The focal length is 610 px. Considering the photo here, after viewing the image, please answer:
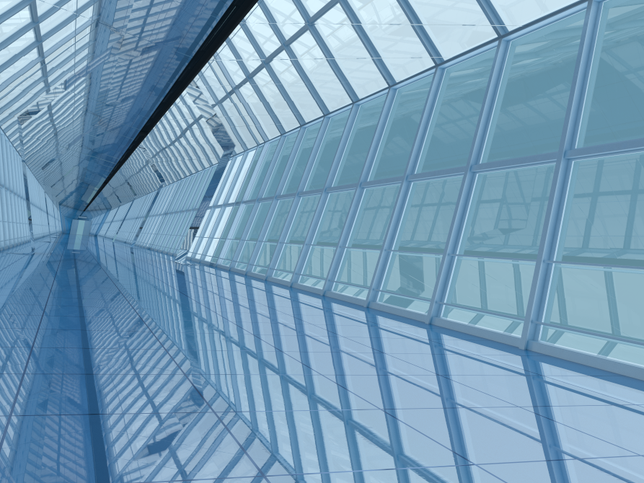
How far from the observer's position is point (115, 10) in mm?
7956

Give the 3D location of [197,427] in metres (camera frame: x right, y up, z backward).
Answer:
(-0.61, -0.87, -3.45)

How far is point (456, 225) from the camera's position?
9383 millimetres

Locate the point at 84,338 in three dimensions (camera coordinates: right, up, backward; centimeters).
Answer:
(-204, -78, -577)

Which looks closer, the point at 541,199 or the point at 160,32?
the point at 160,32

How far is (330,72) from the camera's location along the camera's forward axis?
1115cm

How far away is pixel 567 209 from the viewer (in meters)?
46.3

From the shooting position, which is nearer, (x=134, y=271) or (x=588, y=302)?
(x=134, y=271)

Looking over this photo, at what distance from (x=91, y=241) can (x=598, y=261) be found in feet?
130

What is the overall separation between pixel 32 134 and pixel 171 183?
1728 cm

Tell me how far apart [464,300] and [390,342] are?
34414 mm

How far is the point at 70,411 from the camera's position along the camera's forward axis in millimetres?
3556

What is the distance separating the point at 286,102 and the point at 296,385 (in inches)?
406

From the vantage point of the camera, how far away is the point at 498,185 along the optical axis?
141 feet

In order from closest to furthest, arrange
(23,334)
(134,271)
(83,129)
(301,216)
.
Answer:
(23,334), (134,271), (83,129), (301,216)

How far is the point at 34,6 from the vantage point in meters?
8.64

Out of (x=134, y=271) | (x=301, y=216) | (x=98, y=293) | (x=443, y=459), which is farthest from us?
(x=301, y=216)

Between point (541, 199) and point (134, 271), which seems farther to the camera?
point (541, 199)

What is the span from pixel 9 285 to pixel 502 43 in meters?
8.61

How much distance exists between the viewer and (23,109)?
18350 mm

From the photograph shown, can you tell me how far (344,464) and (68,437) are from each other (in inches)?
48.6

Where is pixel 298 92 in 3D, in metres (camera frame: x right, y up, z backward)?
(-0.50, 3.12, -12.96)

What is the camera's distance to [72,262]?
17.6m
